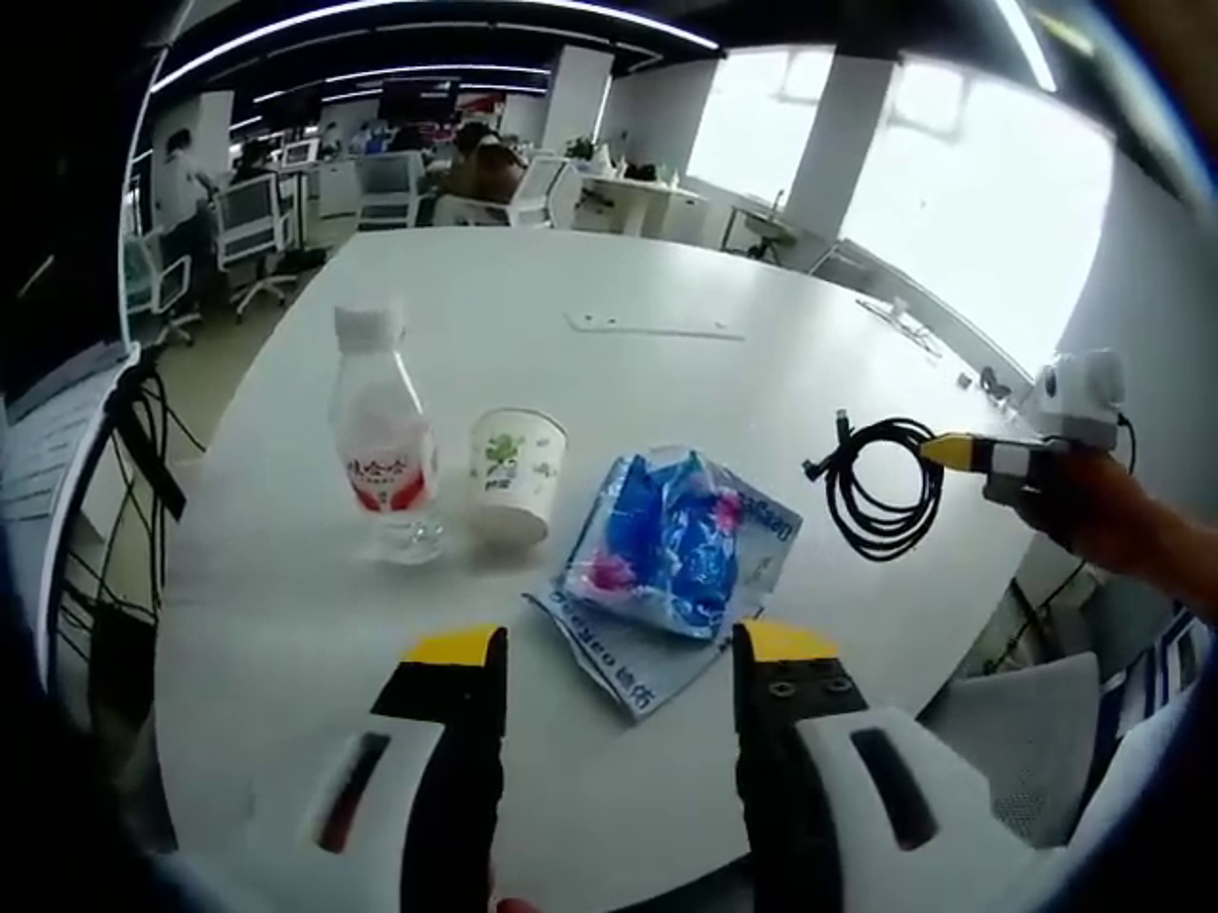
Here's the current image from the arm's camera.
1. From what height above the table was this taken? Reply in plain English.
The camera is at 240 mm.
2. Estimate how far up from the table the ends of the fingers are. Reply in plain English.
The tips are 121 mm up.
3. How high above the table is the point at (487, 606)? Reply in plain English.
It's 0 mm up.
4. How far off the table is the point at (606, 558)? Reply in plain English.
It's 25 mm up.
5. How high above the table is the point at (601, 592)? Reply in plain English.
Its height is 28 mm.
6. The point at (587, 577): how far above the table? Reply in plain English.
It's 25 mm up.
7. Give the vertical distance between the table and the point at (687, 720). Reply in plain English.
It's 0 mm up.
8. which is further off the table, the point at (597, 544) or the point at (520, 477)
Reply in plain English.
The point at (520, 477) is higher.
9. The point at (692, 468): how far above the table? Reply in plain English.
It's 44 mm up.
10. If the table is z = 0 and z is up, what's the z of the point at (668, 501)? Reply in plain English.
It's 35 mm up.
